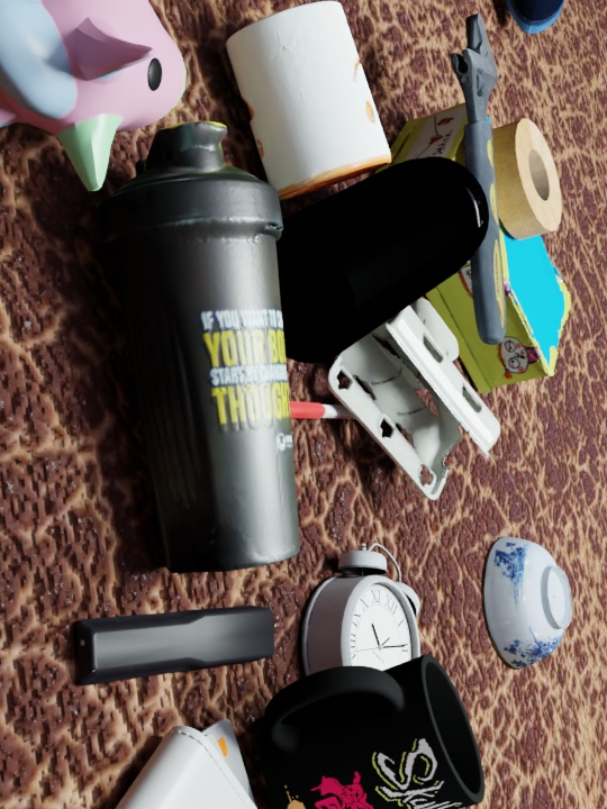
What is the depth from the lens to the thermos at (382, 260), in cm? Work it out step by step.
Edges: (283, 321), (477, 181)
Real span across the view ≈ 15.6 cm
Span in pixels = √((477 - 283)² + (321 - 181)²) = 239 px
Focal length ≈ 1030 px
Distance = focal length · real span / span in pixels = 1030 · 15.6 / 239 = 67.2 cm
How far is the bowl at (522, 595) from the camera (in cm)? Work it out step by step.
Edges: (520, 538), (520, 669)
Real span across the view ≈ 11.2 cm
Span in pixels = 669 - 538 = 131 px
Distance = focal length · real span / span in pixels = 1030 · 11.2 / 131 = 88.1 cm
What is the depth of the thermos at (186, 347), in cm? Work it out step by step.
Edges: (174, 125), (248, 566)
Real span across the view ≈ 23.5 cm
Span in pixels = √((248 - 174)² + (566 - 125)²) = 447 px
Distance = focal length · real span / span in pixels = 1030 · 23.5 / 447 = 54.1 cm
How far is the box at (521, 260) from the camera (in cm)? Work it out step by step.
Edges: (458, 104), (530, 380)
Real span across the view ≈ 24.2 cm
Span in pixels = √((530 - 458)² + (380 - 104)²) = 285 px
Distance = focal length · real span / span in pixels = 1030 · 24.2 / 285 = 87.5 cm
